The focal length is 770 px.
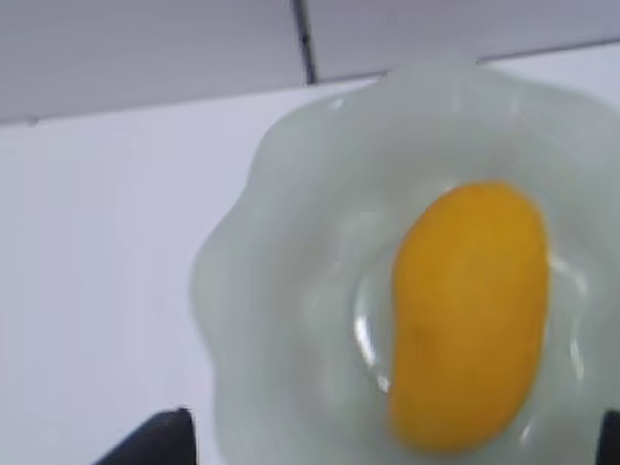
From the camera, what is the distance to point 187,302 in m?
0.366

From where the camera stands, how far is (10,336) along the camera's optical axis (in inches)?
14.52

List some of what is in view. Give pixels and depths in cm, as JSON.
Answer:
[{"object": "mango", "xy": [471, 316], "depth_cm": 29.9}, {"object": "ruffled pale-green plate", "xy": [297, 227], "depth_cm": 33.1}]

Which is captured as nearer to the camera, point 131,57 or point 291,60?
point 131,57

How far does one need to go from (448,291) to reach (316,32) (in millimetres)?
124

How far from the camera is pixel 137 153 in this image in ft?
1.262

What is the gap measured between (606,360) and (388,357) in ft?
0.318

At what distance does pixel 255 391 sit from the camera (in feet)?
1.034

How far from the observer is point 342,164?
0.332m

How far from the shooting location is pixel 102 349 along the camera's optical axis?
0.364 m

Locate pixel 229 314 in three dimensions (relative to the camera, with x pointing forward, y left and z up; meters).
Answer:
(0.312, 0.032, -0.033)

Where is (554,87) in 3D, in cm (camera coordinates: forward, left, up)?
(32.2, -10.3, 6.1)

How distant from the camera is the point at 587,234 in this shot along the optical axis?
0.343 meters

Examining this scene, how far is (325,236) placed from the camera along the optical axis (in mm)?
349

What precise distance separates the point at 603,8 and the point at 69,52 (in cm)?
23.2

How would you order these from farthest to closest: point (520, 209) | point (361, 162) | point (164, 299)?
point (164, 299) → point (361, 162) → point (520, 209)

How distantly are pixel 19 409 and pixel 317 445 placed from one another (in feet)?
0.459
